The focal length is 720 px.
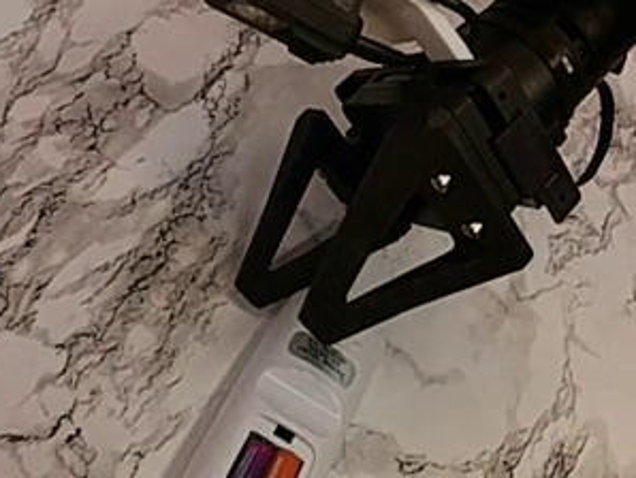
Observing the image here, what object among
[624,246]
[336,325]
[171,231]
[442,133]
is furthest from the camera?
[624,246]

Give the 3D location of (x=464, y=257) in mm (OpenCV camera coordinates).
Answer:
(49, 6, 238)

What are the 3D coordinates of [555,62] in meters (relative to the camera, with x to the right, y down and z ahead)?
(0.089, -0.069, 0.261)

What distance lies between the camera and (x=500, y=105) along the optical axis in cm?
22.3

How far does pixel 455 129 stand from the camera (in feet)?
0.71

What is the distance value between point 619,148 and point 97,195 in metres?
0.35

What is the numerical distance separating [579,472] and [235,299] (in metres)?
0.18

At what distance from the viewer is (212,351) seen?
0.27 meters

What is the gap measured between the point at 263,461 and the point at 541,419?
147 millimetres

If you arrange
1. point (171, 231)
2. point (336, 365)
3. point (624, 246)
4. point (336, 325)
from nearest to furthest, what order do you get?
point (336, 325) → point (336, 365) → point (171, 231) → point (624, 246)

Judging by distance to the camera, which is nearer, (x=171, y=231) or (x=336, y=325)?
(x=336, y=325)

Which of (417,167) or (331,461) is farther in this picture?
(331,461)

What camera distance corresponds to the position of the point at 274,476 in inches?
9.15

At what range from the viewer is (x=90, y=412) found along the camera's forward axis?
0.24 metres

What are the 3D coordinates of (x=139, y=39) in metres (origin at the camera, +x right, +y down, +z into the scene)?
(-0.090, -0.099, 0.345)

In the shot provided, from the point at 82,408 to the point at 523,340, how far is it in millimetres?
208

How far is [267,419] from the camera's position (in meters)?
0.24

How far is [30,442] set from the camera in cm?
22.8

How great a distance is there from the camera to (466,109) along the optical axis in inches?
8.57

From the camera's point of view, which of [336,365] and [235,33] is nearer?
[336,365]

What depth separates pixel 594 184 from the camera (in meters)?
0.43

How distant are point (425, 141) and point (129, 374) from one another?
0.438ft

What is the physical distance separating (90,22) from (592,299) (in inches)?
11.87
